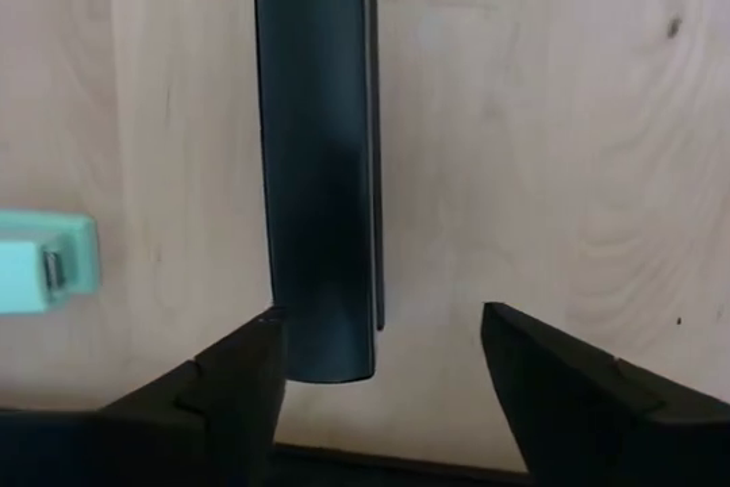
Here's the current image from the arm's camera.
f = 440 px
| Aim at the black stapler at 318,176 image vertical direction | Up. |
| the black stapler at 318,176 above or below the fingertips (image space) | Above. |
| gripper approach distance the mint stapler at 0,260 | 4.8 centimeters. |
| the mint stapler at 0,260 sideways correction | 13.4 centimeters to the left. |
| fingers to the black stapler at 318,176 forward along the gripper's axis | 2.4 centimeters. |
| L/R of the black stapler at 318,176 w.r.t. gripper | Left. |
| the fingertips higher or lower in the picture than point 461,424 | Higher. |
